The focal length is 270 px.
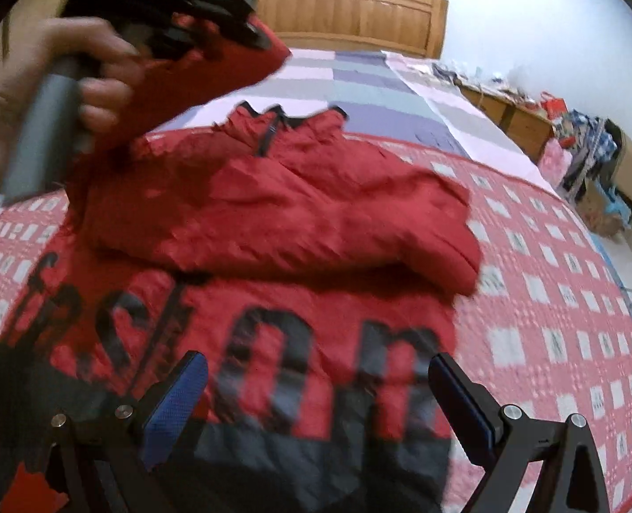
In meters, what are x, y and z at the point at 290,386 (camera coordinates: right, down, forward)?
(-0.015, 0.078, 0.152)

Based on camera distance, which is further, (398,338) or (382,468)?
(398,338)

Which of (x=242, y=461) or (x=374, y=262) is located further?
(x=374, y=262)

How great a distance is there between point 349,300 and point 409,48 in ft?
6.26

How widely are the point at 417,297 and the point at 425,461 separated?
120mm

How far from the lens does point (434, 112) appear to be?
679 millimetres

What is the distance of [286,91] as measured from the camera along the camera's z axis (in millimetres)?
670

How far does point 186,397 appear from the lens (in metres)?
0.08

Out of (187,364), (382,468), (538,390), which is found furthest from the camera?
(538,390)

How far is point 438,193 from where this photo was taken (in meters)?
0.27

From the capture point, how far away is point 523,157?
23.98 inches

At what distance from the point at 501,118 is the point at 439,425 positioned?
77.89 inches

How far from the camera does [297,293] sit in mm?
202

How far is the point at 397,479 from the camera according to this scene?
0.360 ft

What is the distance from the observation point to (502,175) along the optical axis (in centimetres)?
45.5

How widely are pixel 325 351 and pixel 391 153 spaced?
0.28m

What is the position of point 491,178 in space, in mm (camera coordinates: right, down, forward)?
(330, -155, 428)

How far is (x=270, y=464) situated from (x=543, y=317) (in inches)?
11.99

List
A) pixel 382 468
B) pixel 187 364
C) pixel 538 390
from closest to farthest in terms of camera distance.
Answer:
pixel 187 364
pixel 382 468
pixel 538 390

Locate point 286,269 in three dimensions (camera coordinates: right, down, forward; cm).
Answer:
(-2.2, 1.0, 20.3)

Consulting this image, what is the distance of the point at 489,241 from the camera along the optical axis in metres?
0.30

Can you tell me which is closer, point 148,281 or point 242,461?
point 242,461

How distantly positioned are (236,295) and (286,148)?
22.4cm
